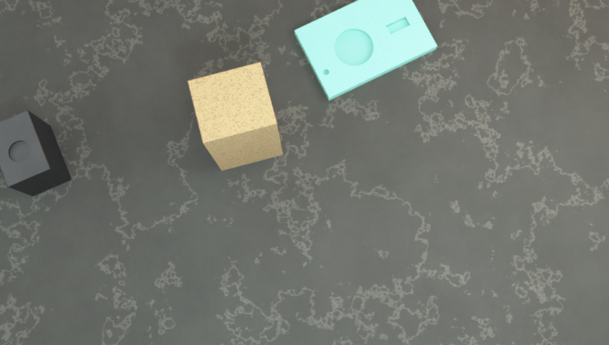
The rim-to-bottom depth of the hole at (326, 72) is 0.004 m.
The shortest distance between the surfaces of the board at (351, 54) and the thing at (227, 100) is 0.061 m.
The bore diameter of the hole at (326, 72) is 0.007 m.
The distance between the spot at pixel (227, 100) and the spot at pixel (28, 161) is 0.224 m.
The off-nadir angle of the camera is 10°.
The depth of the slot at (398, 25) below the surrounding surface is 0.007 m.
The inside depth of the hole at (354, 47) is 0.006 m.
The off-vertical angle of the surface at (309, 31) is 90°.
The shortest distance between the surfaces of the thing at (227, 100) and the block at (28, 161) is 0.160 m.
